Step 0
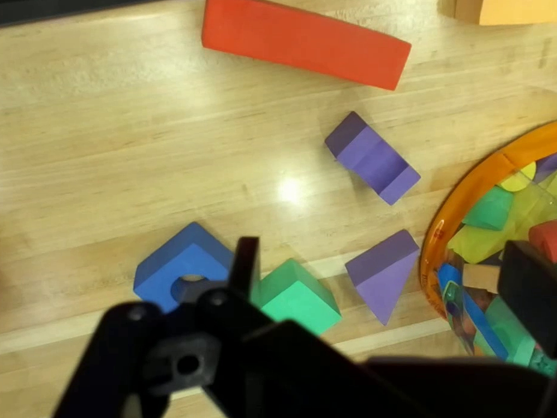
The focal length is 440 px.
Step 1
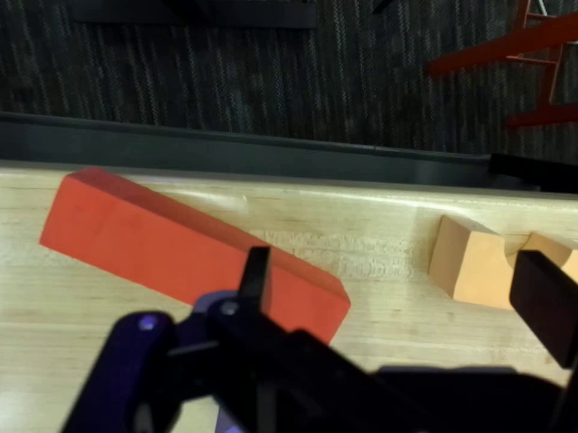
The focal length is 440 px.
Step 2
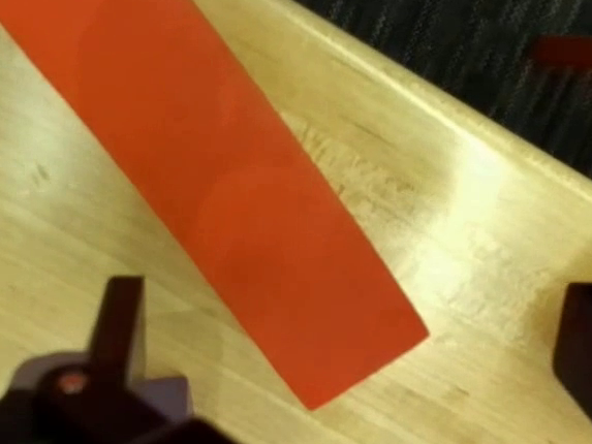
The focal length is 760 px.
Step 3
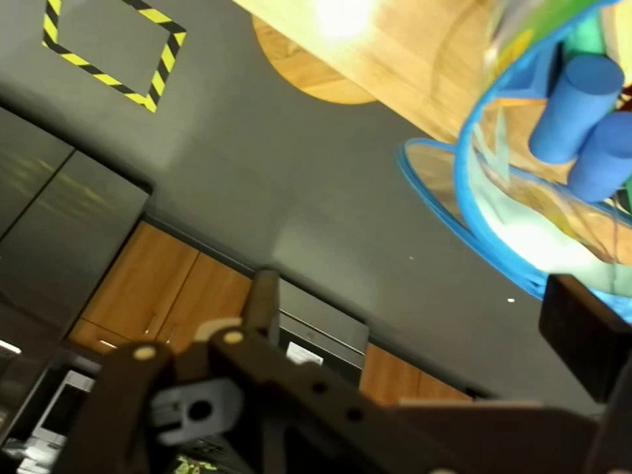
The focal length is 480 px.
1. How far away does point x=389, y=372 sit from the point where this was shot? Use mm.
2925 millimeters
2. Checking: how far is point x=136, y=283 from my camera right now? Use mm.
2426 millimeters
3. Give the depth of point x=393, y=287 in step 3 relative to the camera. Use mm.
2607 millimeters
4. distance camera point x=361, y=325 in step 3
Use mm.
2958 millimeters
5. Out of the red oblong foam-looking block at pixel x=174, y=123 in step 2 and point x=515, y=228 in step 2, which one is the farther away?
Point x=515, y=228 in step 2
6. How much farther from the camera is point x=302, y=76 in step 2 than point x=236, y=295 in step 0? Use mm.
92 millimeters
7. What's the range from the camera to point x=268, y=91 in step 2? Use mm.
208 millimeters
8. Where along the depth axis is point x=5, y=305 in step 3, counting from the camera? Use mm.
1895 millimeters
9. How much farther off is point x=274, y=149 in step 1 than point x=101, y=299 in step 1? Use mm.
902 millimeters
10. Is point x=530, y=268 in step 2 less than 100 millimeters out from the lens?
No
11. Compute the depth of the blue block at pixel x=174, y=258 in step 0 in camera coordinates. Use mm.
386 millimeters
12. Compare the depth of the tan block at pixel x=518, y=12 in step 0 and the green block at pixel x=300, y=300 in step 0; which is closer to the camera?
The tan block
